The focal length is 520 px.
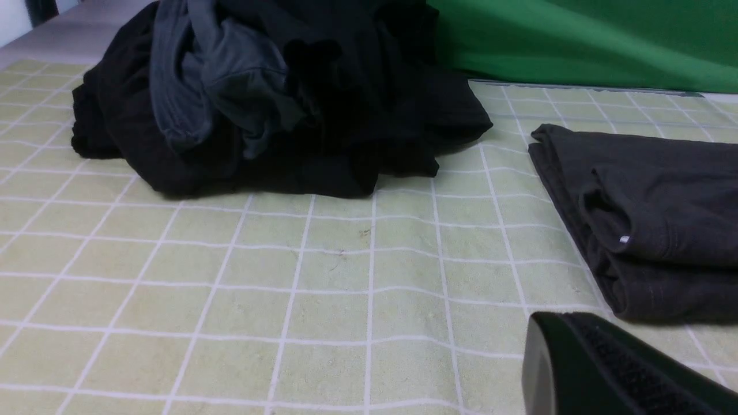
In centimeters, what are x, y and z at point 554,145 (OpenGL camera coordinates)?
(16.2, 6.1, -46.1)

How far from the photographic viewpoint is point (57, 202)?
1.253ft

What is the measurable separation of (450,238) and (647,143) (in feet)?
0.805

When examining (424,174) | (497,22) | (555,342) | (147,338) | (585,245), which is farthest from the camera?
(497,22)

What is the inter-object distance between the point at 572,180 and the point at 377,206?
162 mm

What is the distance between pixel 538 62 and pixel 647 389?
0.583 meters

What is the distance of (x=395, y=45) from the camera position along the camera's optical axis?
1.312ft

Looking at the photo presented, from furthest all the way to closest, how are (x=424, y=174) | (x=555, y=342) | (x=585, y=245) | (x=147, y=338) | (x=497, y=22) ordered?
(x=497, y=22)
(x=424, y=174)
(x=585, y=245)
(x=147, y=338)
(x=555, y=342)

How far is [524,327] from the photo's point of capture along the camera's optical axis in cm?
30.4

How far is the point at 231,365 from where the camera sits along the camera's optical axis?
272mm

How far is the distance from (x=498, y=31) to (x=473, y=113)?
6.63 inches

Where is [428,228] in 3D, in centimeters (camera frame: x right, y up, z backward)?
(4.1, -1.1, -37.8)

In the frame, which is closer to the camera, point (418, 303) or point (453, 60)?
point (418, 303)

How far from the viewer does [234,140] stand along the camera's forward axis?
37.1cm

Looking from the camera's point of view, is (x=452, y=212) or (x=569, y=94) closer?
(x=452, y=212)

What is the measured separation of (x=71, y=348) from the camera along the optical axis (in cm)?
27.6

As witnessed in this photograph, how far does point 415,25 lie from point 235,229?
27.1 cm

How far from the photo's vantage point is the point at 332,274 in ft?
1.095

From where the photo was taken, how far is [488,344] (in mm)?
292

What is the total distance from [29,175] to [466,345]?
1.174 feet

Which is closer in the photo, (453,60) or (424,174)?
(424,174)

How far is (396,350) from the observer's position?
28.4cm

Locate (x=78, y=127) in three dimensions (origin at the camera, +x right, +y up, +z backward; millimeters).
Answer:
(-239, 71, -428)
